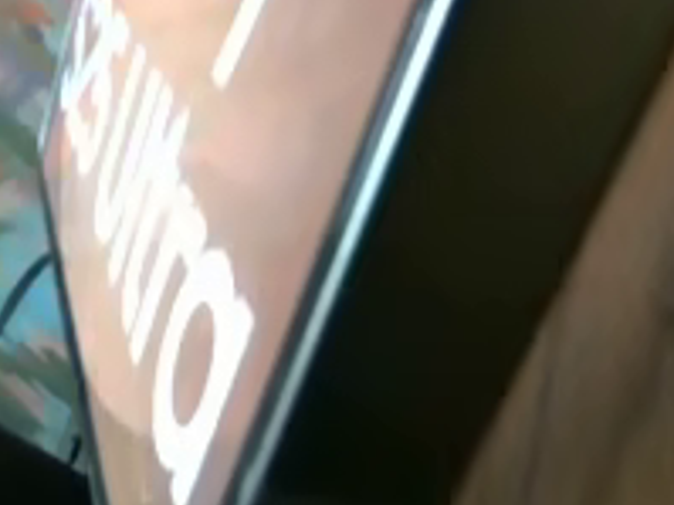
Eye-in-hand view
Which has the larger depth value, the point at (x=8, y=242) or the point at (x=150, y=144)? The point at (x=8, y=242)
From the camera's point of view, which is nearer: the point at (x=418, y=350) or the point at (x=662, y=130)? The point at (x=418, y=350)
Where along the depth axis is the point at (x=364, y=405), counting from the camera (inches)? 1.6 inches
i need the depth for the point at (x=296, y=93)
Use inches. 1.8 inches
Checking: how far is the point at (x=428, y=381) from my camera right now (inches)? 1.6 inches
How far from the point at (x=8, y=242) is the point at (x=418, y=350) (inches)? 47.4 inches
